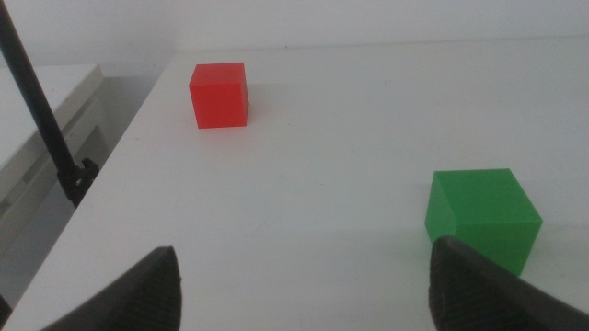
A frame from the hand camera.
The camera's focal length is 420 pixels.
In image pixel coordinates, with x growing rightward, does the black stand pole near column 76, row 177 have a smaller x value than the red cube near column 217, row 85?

yes

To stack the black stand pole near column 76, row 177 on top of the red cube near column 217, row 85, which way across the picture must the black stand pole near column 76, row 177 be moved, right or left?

right

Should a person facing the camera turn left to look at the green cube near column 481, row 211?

yes

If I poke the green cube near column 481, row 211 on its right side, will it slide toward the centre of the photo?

yes

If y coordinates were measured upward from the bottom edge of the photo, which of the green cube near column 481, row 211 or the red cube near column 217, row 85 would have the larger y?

the red cube

